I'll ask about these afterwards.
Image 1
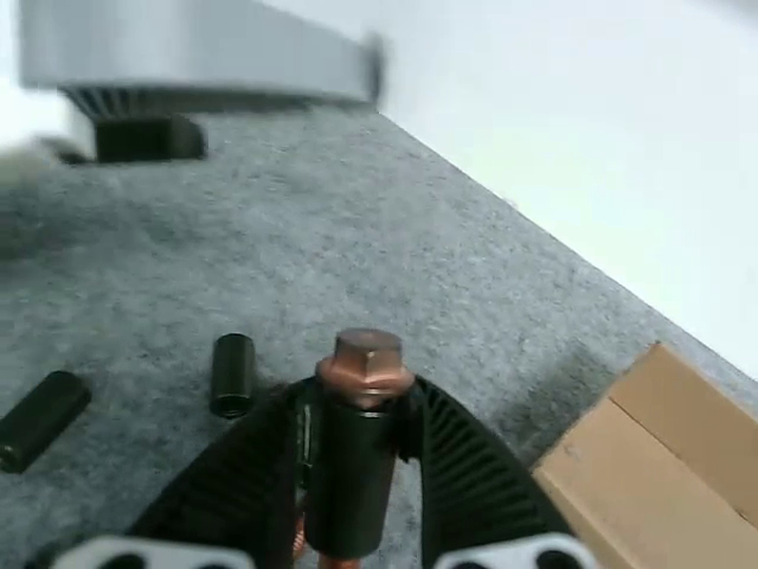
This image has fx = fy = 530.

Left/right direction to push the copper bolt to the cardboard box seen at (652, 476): right.
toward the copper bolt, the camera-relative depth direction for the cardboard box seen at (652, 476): closer
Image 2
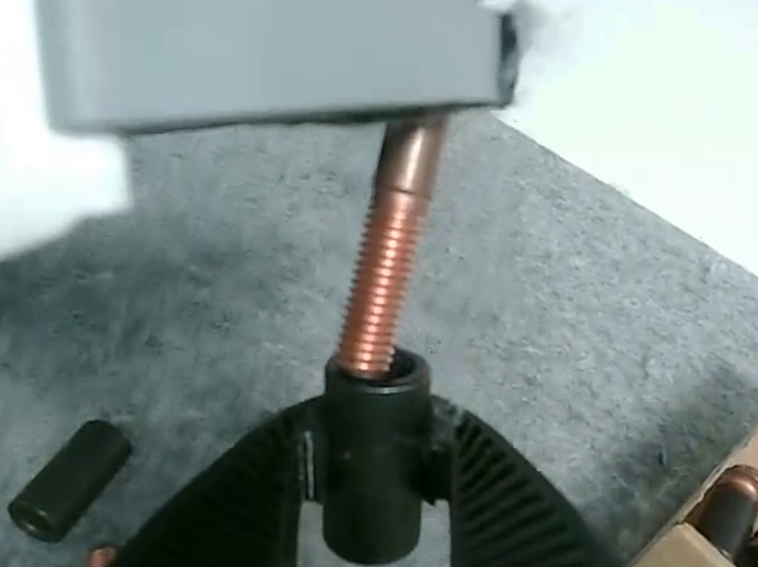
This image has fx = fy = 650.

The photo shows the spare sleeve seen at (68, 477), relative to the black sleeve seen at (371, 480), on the left.
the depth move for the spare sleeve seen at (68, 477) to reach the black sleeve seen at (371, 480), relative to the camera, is closer
